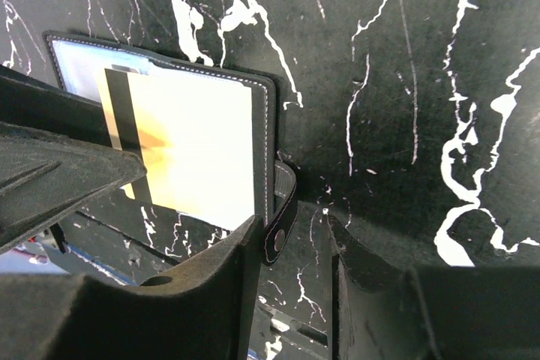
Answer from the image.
Is the card holder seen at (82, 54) left or right of the gripper, and by how much? (Unit: millimeters)
Answer: Should be 118 mm left.
How far should I advance the hand so its fingertips are level with the card holder? (Unit: millimeters)
Answer: 92 mm in the pointing direction.
